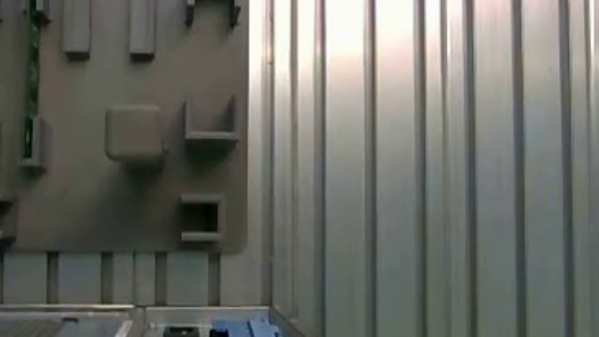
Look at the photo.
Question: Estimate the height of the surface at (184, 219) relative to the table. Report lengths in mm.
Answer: Around 19 millimetres.

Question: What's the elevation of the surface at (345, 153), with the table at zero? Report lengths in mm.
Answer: Around 0 millimetres.

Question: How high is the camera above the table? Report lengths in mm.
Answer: Around 489 millimetres.

